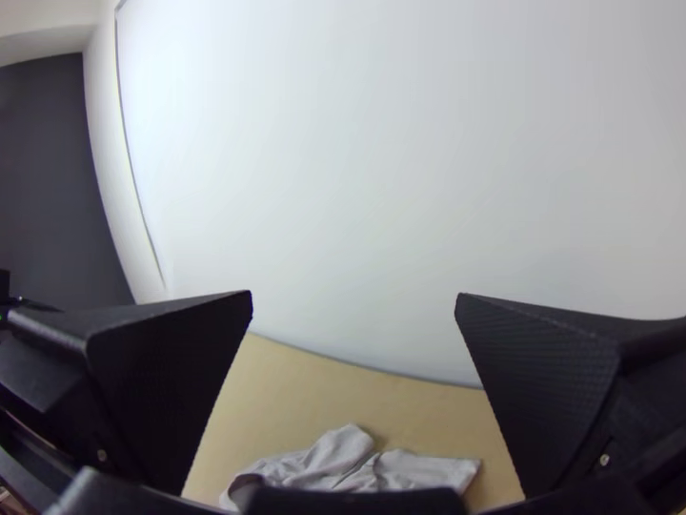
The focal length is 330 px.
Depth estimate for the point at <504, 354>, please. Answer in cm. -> About 7.7 centimetres from the camera.
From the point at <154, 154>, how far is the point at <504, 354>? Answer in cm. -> Roughly 107.9 centimetres in a straight line.
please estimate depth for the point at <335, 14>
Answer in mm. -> That's 443 millimetres.
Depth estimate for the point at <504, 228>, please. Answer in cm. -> Around 46.2 centimetres.
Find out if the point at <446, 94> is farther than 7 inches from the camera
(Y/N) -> Y
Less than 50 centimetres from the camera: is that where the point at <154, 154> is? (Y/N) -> N
